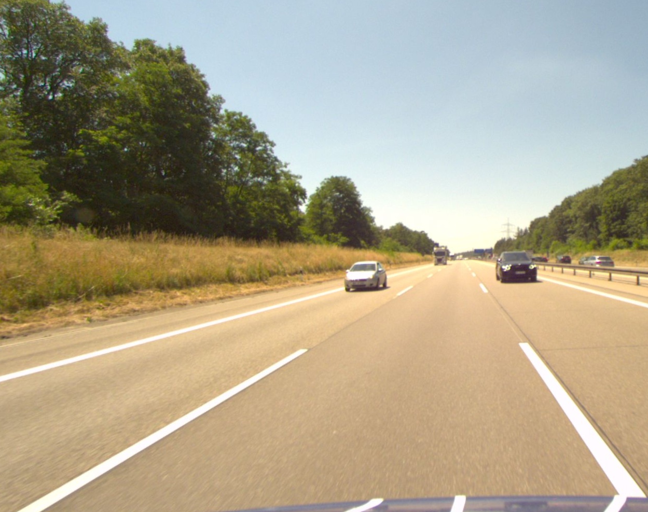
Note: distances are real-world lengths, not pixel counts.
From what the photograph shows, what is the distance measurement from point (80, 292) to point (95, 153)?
1001 inches

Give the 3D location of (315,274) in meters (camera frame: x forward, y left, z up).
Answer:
(40.70, 0.06, -1.56)

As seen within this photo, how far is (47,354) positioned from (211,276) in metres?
15.1

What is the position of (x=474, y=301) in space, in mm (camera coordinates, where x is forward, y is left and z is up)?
(15896, -5363, -1600)

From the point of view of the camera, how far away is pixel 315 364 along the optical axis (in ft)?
26.0

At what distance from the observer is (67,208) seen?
38652 millimetres

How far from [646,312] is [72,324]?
50.5 feet

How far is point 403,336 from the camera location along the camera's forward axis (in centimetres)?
982

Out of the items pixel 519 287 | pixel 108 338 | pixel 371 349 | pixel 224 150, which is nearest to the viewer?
pixel 371 349

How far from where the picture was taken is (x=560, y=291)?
1796 centimetres

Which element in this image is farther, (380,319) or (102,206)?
(102,206)

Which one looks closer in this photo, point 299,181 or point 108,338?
point 108,338

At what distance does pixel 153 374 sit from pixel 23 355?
451 centimetres

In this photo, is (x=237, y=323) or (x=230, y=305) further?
(x=230, y=305)

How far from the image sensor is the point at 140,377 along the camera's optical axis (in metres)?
8.22

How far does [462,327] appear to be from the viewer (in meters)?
10.6

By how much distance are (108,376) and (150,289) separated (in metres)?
13.4

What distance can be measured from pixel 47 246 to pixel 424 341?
624 inches

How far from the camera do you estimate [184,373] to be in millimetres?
8267

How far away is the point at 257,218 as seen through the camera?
59023 millimetres

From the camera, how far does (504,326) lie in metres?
9.99

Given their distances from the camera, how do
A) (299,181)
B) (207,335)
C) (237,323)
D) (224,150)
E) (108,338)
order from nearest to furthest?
(207,335), (108,338), (237,323), (224,150), (299,181)

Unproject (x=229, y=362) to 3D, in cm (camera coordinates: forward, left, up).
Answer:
(881, 143, -181)
